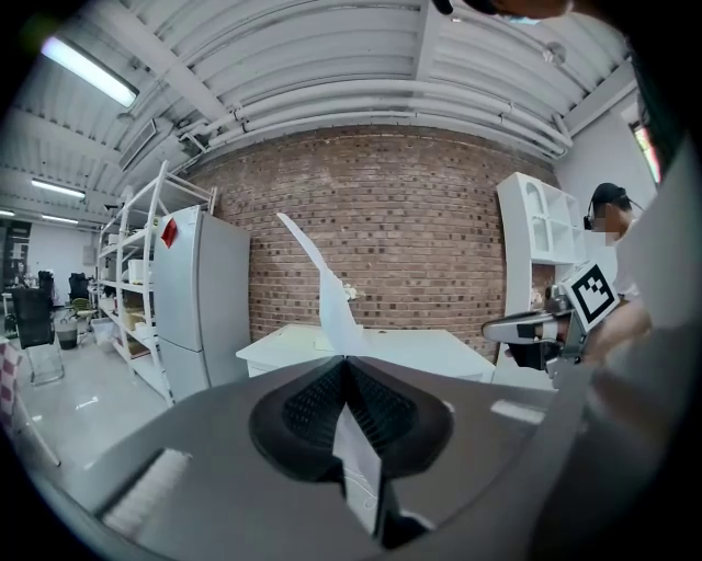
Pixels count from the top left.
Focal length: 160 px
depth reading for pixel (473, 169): 113 cm
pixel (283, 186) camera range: 130 cm
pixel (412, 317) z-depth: 119 cm
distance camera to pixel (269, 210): 131 cm
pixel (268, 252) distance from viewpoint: 131 cm
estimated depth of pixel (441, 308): 117 cm
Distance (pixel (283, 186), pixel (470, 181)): 165 cm
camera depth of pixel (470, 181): 114 cm
